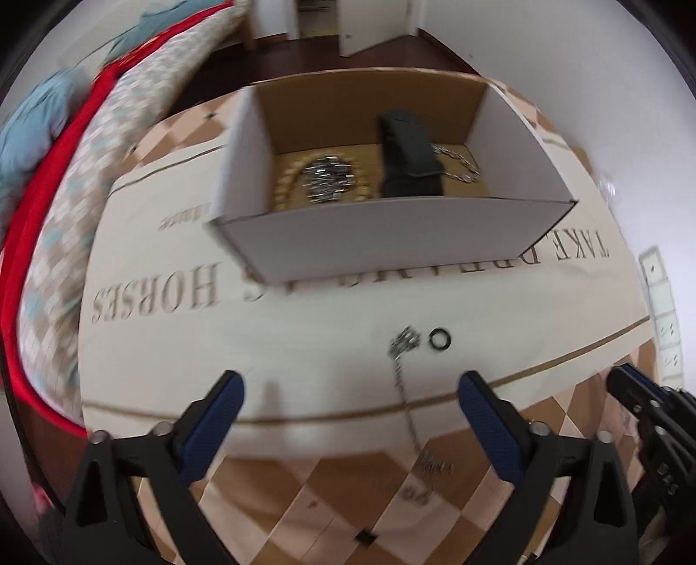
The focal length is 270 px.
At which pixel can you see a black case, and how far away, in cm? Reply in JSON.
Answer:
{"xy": [409, 152], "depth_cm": 13.0}

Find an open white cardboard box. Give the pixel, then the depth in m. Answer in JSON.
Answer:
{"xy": [392, 244], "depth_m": 0.128}

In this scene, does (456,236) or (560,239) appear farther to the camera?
(560,239)

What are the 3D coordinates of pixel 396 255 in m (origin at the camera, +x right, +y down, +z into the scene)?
(0.025, -0.021, 0.142)

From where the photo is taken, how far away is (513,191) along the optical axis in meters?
0.151

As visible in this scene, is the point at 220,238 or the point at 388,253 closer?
the point at 220,238

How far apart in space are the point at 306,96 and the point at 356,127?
0.159 ft

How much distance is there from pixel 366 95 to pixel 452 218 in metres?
0.121

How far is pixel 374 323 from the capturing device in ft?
0.496

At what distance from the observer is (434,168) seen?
5.15 inches

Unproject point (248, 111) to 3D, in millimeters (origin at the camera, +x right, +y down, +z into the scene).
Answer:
(-62, -112, 127)

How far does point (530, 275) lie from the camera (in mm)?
160

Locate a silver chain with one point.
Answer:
[404,342]

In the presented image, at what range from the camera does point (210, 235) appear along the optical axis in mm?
172

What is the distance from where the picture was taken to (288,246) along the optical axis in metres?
0.119

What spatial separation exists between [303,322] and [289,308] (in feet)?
0.041

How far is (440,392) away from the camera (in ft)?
0.453

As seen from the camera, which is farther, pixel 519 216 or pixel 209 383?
pixel 209 383

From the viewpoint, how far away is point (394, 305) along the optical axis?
6.08 inches

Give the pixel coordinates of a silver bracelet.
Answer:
(329, 178)

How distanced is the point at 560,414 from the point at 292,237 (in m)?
0.202
